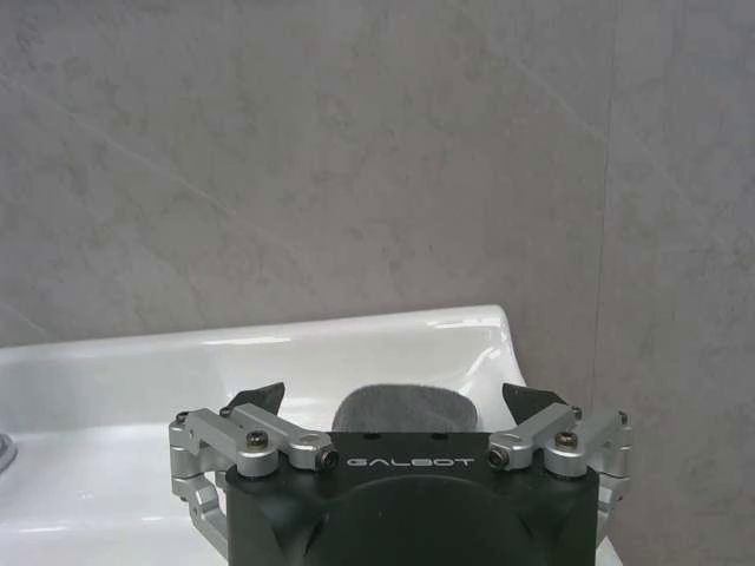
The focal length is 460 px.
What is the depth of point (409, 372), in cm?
32.7
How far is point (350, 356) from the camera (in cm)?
33.7
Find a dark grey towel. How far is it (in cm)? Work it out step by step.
Pixel: (404, 408)
Endpoints: (337, 407), (476, 407)
Size in the image = 476 - 337 = 139 px
Physical size ≈ 8.5 cm
Depth = focal length · physical size / size in the image = 460 · 8.5 / 139 = 28.1 cm
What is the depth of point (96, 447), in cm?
34.7
